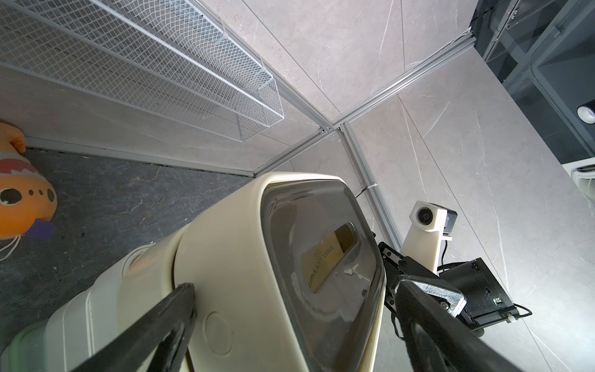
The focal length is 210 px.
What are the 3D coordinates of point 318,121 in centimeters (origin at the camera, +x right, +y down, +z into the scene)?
(7.9, -19.6, 77.2)

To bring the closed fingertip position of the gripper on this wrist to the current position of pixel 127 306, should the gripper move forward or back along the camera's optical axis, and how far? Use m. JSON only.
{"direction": "forward", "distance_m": 0.037}

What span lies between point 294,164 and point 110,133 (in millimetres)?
641

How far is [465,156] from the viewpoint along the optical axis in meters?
0.659

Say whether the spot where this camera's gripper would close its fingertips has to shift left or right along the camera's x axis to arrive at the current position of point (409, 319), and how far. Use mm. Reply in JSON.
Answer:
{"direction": "right", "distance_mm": 47}

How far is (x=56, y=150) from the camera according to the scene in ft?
1.466

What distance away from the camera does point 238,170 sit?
0.934 meters

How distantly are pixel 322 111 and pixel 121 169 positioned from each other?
623 mm

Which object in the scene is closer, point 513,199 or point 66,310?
point 66,310

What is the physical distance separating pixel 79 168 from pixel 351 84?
0.749m

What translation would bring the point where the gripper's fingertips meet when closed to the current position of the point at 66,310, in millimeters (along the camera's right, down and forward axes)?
(-228, 72, 110)

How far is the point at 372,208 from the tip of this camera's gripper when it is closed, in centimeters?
75.0

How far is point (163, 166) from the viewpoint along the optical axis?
63.0 cm

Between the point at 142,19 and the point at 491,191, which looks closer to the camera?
the point at 142,19

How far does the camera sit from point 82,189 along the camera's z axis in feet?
1.478

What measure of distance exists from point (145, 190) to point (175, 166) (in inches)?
5.37

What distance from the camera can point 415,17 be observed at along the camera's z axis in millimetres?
531

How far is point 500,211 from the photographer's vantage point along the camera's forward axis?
60.8 centimetres

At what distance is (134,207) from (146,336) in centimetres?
57.6

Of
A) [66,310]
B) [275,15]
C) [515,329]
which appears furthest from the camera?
[515,329]

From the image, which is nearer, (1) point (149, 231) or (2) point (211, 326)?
(2) point (211, 326)

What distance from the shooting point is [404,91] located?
76.6cm

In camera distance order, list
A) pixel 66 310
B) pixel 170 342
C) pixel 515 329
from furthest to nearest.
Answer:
pixel 515 329 → pixel 66 310 → pixel 170 342

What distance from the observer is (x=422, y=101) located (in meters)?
0.734

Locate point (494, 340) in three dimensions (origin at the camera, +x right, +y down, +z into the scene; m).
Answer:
(0.562, 0.434, 0.593)

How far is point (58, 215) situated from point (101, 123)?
0.197m

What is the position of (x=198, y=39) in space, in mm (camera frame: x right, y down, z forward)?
(-172, -227, 364)
